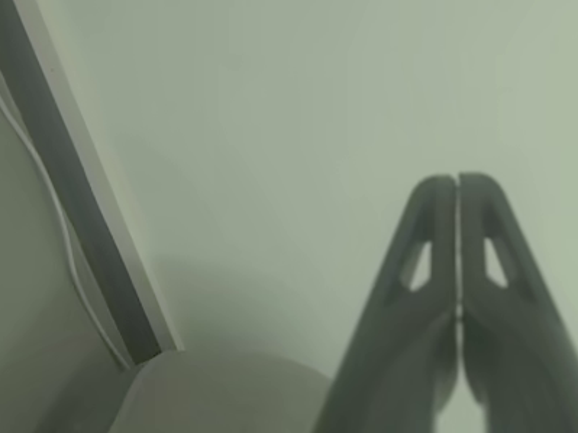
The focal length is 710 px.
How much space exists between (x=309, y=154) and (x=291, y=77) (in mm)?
93

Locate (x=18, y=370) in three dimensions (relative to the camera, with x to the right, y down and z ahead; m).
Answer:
(-0.271, 0.156, 0.838)

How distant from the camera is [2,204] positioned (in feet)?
2.672

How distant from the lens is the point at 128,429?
0.785m

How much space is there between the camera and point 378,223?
0.814 meters

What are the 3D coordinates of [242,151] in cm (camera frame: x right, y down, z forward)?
(-4.6, -7.3, 80.4)

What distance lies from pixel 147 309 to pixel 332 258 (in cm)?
26.5

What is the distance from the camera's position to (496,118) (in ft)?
2.267

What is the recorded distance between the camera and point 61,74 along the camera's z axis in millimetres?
798

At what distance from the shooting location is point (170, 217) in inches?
35.13

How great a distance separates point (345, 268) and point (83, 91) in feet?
1.140

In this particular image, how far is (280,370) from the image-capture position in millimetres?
816

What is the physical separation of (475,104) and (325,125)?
0.529 ft

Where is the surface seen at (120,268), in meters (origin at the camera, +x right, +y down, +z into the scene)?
(-0.198, 0.061, 0.958)

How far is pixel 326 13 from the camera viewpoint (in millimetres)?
676

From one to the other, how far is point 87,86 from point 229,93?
15.4cm

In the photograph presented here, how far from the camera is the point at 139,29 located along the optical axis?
0.746 meters
